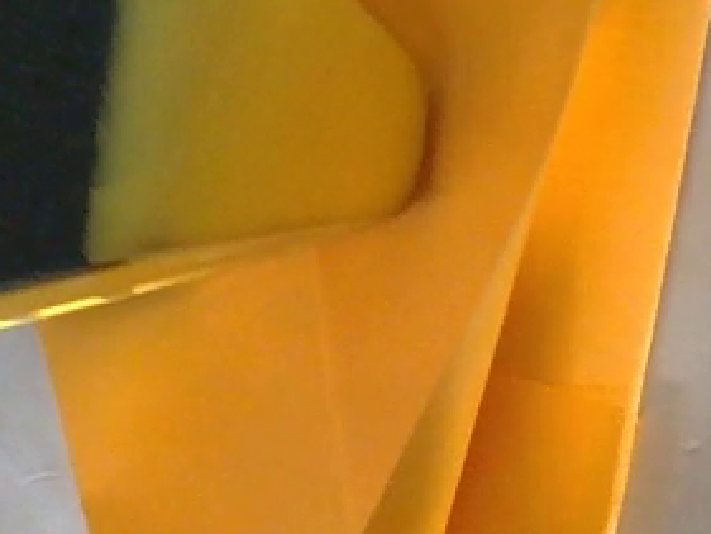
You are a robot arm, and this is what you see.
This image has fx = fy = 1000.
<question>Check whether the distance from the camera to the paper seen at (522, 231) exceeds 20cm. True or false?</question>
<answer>False</answer>
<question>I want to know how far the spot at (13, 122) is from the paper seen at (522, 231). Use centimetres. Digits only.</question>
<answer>4.7</answer>
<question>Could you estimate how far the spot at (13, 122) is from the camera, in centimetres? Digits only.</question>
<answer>7.4</answer>
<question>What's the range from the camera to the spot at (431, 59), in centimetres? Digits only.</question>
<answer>10.6</answer>
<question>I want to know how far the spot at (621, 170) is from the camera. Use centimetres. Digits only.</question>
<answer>9.1</answer>
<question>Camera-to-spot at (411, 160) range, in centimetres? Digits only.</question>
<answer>10.1</answer>
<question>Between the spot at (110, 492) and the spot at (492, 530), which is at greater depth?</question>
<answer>spot at (110, 492)</answer>
